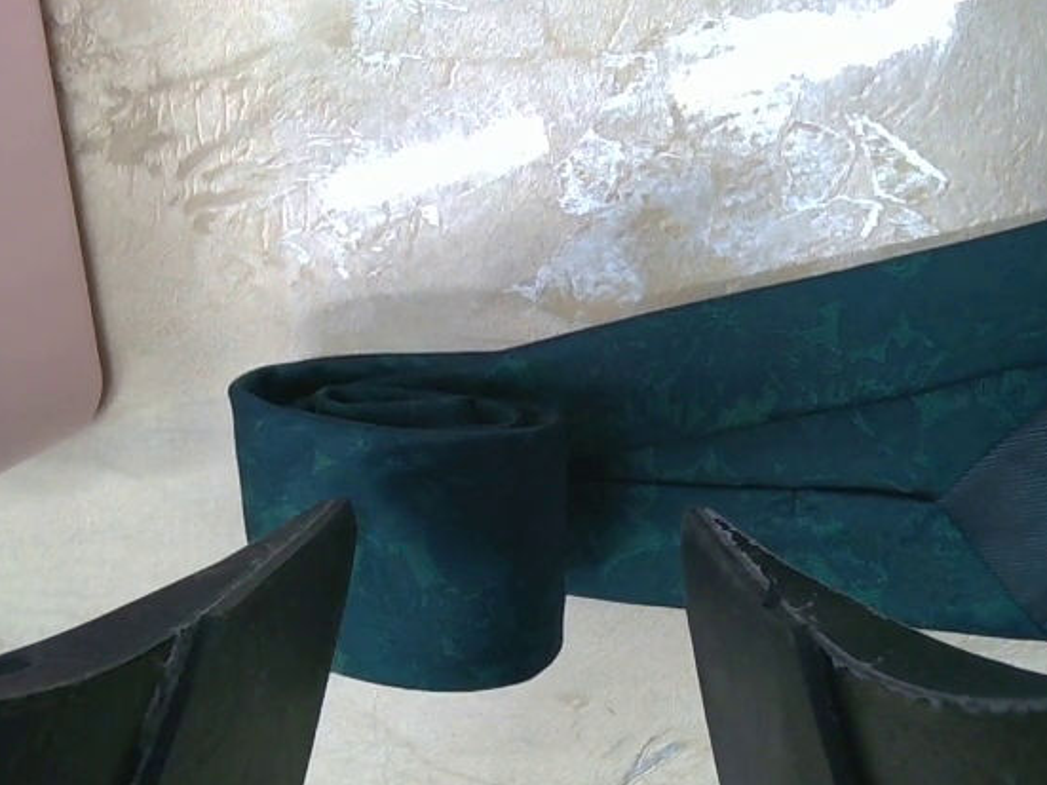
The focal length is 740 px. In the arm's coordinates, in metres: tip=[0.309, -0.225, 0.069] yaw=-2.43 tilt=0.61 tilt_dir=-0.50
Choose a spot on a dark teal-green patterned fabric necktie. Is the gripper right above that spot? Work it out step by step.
Dark teal-green patterned fabric necktie: pixel (411, 508)
Where the gripper would land: (535, 490)
Gap right in the picture ≈ -0.024 m
Gap up in the picture ≈ -0.002 m
Picture right, in the arm's axes = (cos(yaw), sin(yaw)) = (cos(-2.43), sin(-2.43)) = (-0.757, -0.653)
Picture up, in the arm's axes = (-sin(yaw), cos(yaw)) = (0.653, -0.757)
Move = gap right × picture right + gap up × picture up = -0.024 × (-0.757, -0.653) + (-0.002) × (0.653, -0.757) = (0.017, 0.017) m
Goal = tip + move = (0.309, -0.225) + (0.017, 0.017) = (0.326, -0.208) m
Length of the move = √(0.017² + 0.017²) = 0.024 m
Lined up (within 0.02 m)? 0.024 ≥ 0.02, so no
